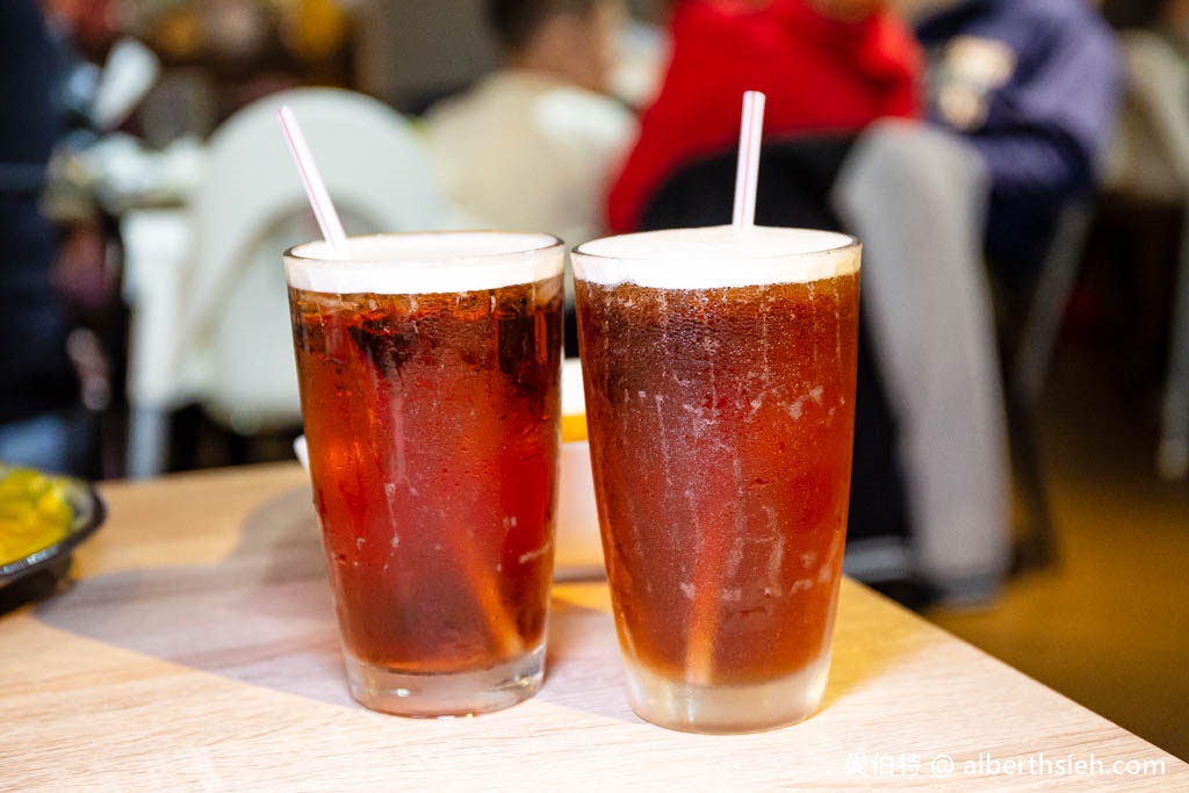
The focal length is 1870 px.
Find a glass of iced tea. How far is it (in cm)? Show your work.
Pixel: (723, 462)
Endpoints: (715, 228), (727, 730)
Size in the image = √((727 - 715)² + (730 - 228)²) = 502 px
Real size ≈ 16.0 cm
Depth = focal length × real size / size in the image = 1870 × 16.0 / 502 = 59.6 cm
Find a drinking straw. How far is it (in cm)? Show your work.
Pixel: (713, 552)
Endpoints: (699, 685), (756, 91)
Size in the image = √((756 - 699)² + (685 - 91)²) = 597 px
Real size ≈ 19.2 cm
Depth = focal length × real size / size in the image = 1870 × 19.2 / 597 = 60.1 cm
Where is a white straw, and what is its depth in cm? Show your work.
Pixel: (312, 184)
Endpoints: (283, 106), (344, 256)
Size in the image = √((344 - 283)² + (256 - 106)²) = 162 px
Real size ≈ 5.4 cm
Depth = focal length × real size / size in the image = 1870 × 5.4 / 162 = 62.3 cm
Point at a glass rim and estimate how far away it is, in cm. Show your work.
Pixel: (775, 256)
Endpoints: (573, 251), (859, 242)
Size in the image = √((859 - 573)² + (251 - 242)²) = 286 px
Real size ≈ 9.1 cm
Depth = focal length × real size / size in the image = 1870 × 9.1 / 286 = 59.5 cm
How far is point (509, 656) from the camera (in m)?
0.634
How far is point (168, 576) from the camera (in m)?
0.786
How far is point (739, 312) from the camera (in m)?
0.574
